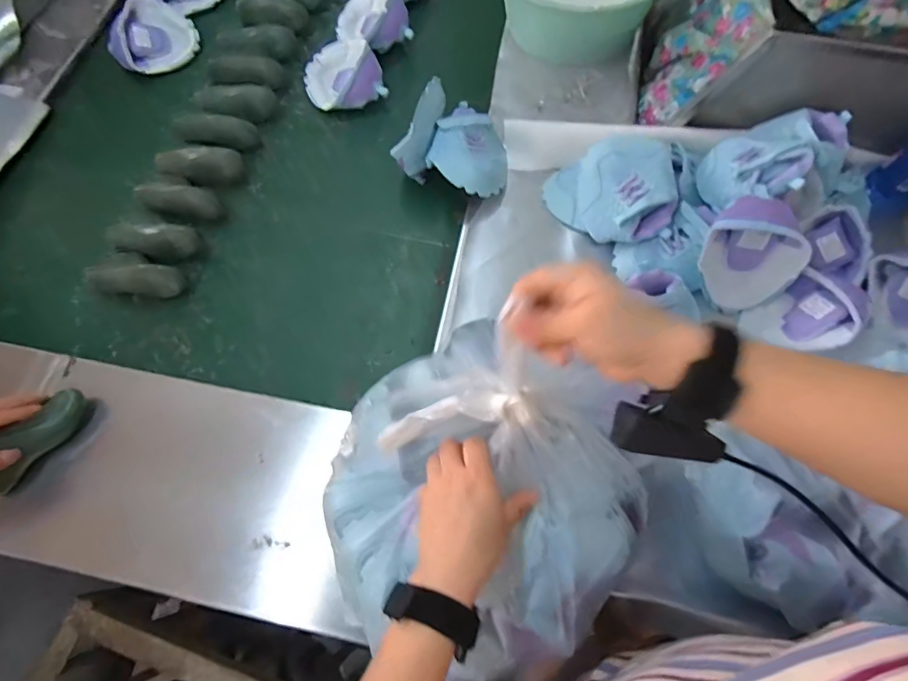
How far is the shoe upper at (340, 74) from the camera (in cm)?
83.8
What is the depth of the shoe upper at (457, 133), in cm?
71.2
